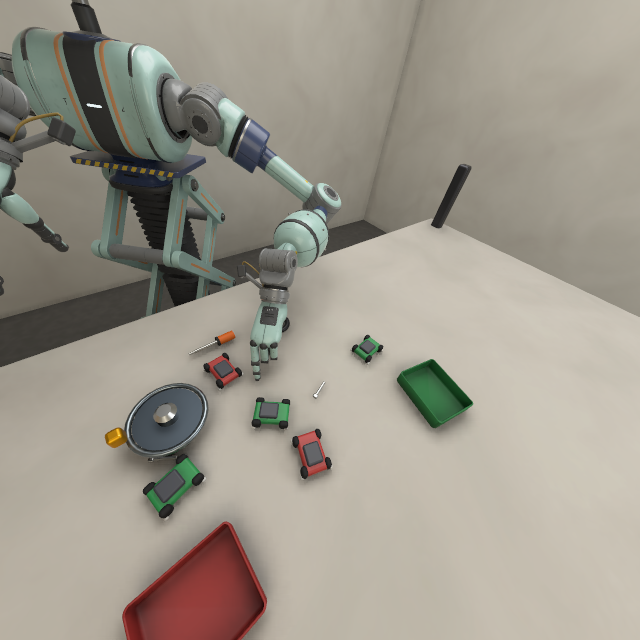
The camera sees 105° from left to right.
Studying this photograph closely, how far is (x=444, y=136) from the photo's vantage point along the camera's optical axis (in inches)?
80.35

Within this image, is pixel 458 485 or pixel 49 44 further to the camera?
pixel 49 44

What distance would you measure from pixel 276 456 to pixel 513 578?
16.04 inches

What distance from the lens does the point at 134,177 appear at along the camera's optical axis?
0.667 metres

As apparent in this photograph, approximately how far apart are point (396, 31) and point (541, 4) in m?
0.899

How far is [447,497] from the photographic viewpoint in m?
0.431

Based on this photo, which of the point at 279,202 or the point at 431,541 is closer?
the point at 431,541

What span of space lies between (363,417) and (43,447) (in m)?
0.565

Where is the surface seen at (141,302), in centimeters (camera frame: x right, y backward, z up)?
(-118.2, -160.1, 11.6)

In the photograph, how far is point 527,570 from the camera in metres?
0.377

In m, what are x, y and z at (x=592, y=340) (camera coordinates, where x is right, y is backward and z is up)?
(0.892, -0.792, -0.067)

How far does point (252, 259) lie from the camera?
6.910ft

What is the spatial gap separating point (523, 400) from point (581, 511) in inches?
8.51

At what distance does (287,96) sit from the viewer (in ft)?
5.357

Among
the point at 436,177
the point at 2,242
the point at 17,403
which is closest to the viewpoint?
the point at 17,403

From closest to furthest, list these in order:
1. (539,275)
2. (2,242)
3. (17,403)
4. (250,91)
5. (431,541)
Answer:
1. (431,541)
2. (17,403)
3. (539,275)
4. (2,242)
5. (250,91)

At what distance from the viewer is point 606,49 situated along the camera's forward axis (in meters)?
1.329

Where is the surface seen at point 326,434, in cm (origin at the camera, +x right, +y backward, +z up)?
(1.3, -47.8, -22.6)

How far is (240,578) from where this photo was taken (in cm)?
33.0

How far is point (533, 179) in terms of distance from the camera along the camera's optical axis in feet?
5.718

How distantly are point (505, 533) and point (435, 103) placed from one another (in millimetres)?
2748

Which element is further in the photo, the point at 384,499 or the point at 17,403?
the point at 17,403

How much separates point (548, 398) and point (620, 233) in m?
1.800
